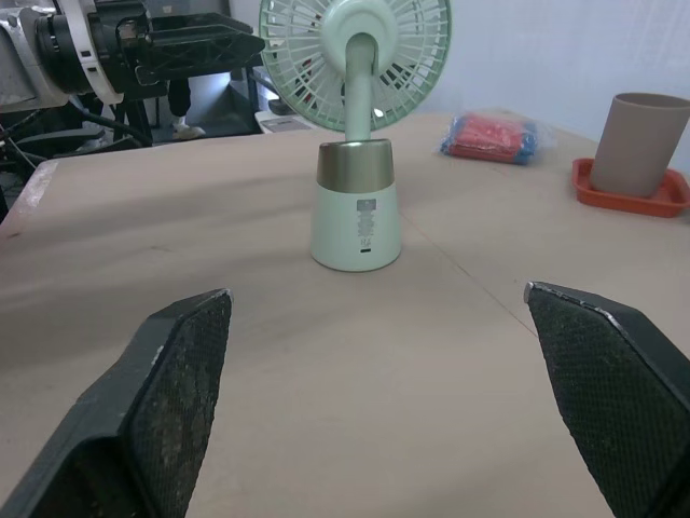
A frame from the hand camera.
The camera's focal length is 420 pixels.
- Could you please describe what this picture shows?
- A light green fan stands on a pale tabletop between the black jaws of a gripper, with a red-and-blue packet and a brownish cup on a red tray to the right, and another robotic gripper at the upper left.
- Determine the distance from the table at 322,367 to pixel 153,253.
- Approx. 207 mm
